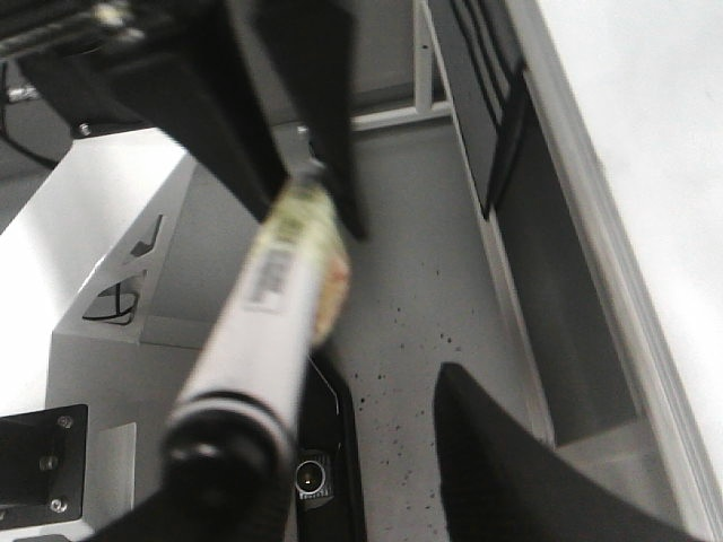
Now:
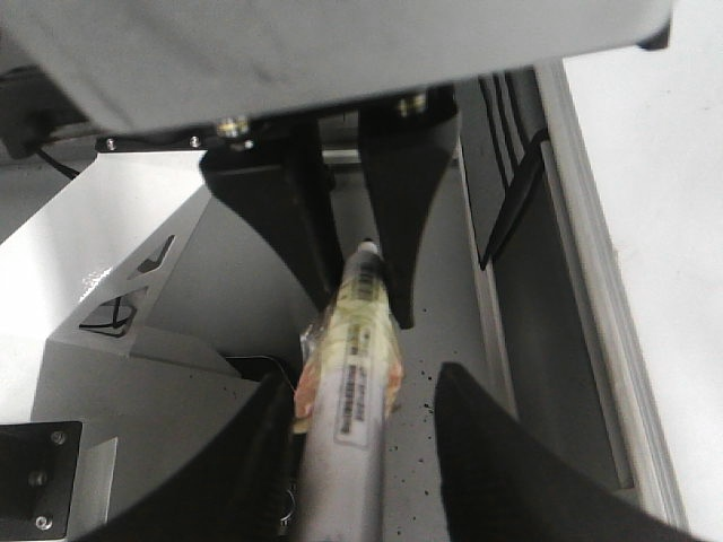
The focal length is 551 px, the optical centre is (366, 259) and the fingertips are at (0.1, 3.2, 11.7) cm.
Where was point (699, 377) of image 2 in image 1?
[702, 287]
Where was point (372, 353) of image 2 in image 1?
[301, 242]
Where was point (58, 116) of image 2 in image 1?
out of view
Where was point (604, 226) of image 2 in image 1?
[587, 137]
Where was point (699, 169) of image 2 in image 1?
[680, 61]
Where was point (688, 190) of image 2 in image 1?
[670, 84]
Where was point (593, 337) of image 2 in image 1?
[594, 264]
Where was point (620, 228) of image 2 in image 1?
[604, 138]
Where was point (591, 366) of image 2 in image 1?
[599, 303]
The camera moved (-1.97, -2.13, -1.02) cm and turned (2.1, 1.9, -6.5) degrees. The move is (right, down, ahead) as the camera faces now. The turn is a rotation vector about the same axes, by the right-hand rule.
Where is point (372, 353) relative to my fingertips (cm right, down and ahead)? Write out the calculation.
Same point in image 1: (301, 242)
Lens distortion: small
Corrected for the turn = (301, 242) rotated by (-2.1, -1.9, 6.5) degrees = (284, 254)
Shift in y = 254 - 353 = -99 px
Pixels from centre = 254 - 259 = -5 px
Depth = (focal length · move down - pixels from centre · move ahead) / shift = (551 · (-2.13) - (-5) · (-1.02)) / (-99) = (-1173.63 - 5.1) / (-99) = -1178.73 / (-99) = 11.9 cm
Right of the camera = (x - centre x) · depth / focal length = (372 - 366) · 11.9 / 551 = 0.1 cm
Down from the camera = (y - centre y) · depth / focal length = (353 - 259) · 11.9 / 551 = 2.0 cm
From the fingertips = (right, down, depth) - fingertips = (0.1, 2.0, 11.9) - (0.1, 3.2, 11.7) = (0.0, -1.2, 0.2) cm
If I closed now, would that point be between the fingertips? maybe
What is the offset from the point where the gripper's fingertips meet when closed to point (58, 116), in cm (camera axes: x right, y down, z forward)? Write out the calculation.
Same point in image 1: out of view, so can't triangulate
Estimated depth ≈ 14.7 cm
Right of the camera = (x - centre x) · depth / focal length = (58 - 366) · 14.7 / 551 = -8.2 cm
Down from the camera = (y - centre y) · depth / focal length = (116 - 259) · 14.7 / 551 = -3.8 cm
From the fingertips = (right, down, depth) - fingertips = (-8.2, -3.8, 14.7) - (0.1, 3.2, 11.7) = (-8.3, -7.0, 3.0) cm
If I closed now, would that point be between the fingertips? no
